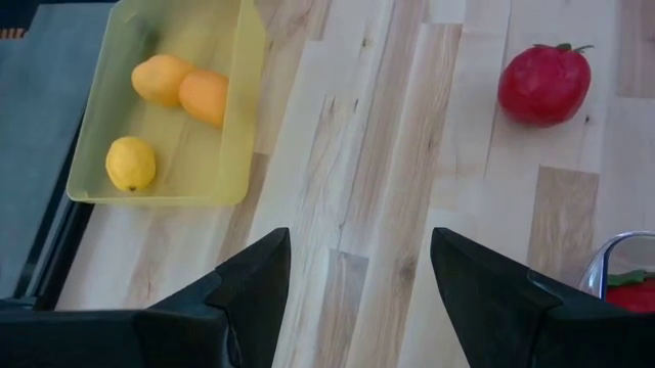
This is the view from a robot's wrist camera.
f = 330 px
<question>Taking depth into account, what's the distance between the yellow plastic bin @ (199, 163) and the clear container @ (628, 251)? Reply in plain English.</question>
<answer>Straight-line distance, the yellow plastic bin @ (199, 163) to the clear container @ (628, 251): 16.7 inches.</answer>
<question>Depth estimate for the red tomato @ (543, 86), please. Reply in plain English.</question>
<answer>Along the camera's viewing axis, the red tomato @ (543, 86) is 9.9 inches out.</answer>
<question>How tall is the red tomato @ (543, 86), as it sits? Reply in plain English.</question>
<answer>The red tomato @ (543, 86) stands 2.5 inches high.</answer>
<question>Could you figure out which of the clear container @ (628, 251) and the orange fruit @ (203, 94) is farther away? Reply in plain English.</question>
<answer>As for the clear container @ (628, 251) and the orange fruit @ (203, 94), the farther away is the orange fruit.</answer>
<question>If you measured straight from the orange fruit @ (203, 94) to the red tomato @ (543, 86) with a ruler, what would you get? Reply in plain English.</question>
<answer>The estimated distance from the red tomato @ (543, 86) to the orange fruit @ (203, 94) is 12.5 inches.</answer>
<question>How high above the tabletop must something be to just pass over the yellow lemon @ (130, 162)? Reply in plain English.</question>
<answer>The top of the yellow lemon @ (130, 162) is 1.8 inches above the tabletop.</answer>
